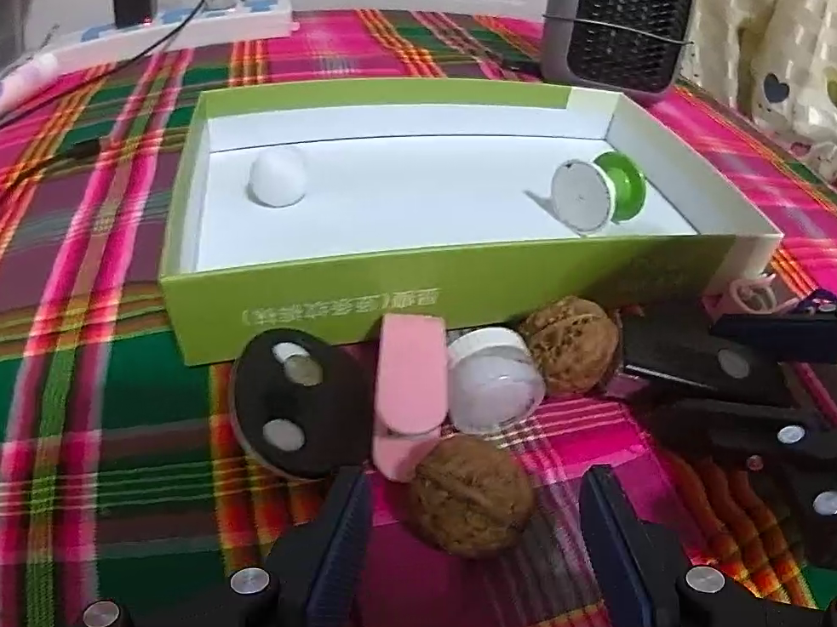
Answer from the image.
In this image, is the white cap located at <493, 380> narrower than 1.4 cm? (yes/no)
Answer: no
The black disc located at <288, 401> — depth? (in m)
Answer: 0.123 m
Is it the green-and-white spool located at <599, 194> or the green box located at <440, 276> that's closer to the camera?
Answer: the green box
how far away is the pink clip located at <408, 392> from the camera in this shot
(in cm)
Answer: 12.8 cm
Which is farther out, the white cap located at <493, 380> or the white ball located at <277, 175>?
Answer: the white ball
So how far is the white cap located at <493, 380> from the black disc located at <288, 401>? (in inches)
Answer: 2.1 in
